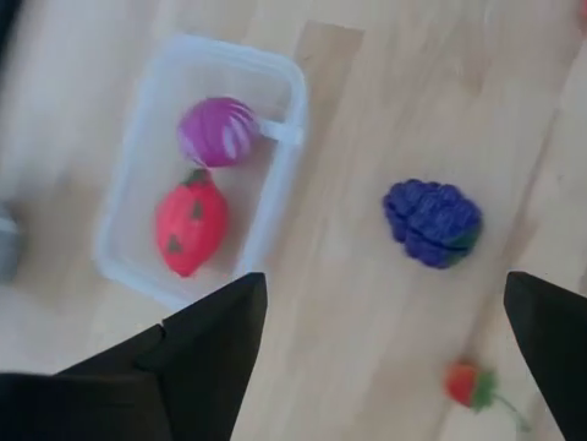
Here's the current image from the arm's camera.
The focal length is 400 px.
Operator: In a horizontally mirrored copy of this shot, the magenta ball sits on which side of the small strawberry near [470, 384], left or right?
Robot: right
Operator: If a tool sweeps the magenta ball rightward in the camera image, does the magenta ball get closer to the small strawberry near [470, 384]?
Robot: yes
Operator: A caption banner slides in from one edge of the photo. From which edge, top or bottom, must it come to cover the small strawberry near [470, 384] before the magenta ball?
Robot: bottom
